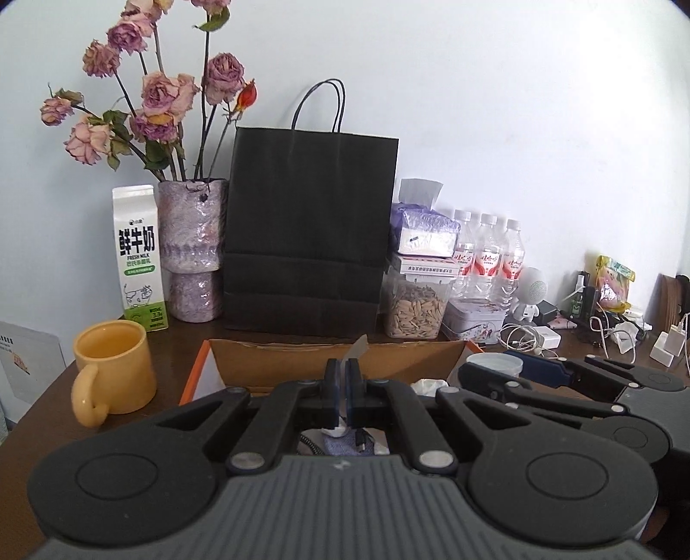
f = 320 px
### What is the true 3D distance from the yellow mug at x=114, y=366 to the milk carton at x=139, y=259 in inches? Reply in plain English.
The yellow mug at x=114, y=366 and the milk carton at x=139, y=259 sit about 8.4 inches from each other.

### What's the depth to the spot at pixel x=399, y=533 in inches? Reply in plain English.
The camera is separated from the spot at pixel x=399, y=533 by 1.5 inches.

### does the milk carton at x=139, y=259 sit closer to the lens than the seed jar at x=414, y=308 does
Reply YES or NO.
YES.

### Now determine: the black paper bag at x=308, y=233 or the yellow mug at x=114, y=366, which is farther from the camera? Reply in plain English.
Of the black paper bag at x=308, y=233 and the yellow mug at x=114, y=366, the more distant from the viewpoint is the black paper bag.

